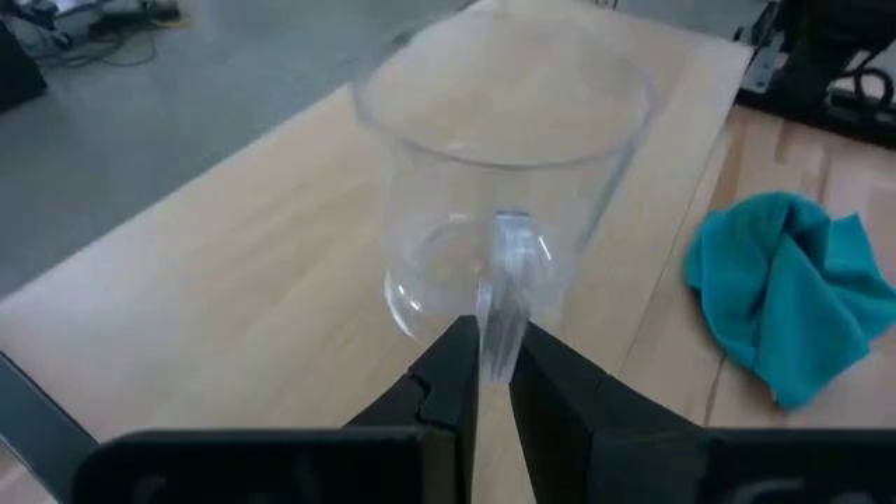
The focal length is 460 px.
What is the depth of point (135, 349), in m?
0.172
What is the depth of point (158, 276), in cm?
19.4
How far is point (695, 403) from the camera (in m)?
0.319
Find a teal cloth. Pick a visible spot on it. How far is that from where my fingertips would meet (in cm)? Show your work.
Where the fingertips would meet: at (493, 335), depth ≈ 11.0 cm
Teal cloth: at (798, 296), depth ≈ 31.7 cm
Forward = object depth - fingertip depth = 31.7 - 11.0 = 20.7 cm
Right of the fingertips ≈ 23.5 cm
Down from the fingertips ≈ 0.9 cm
Distance = √(forward² + right² + down²) = √(20.7² + 23.5² + 0.9²) = 31.3 cm
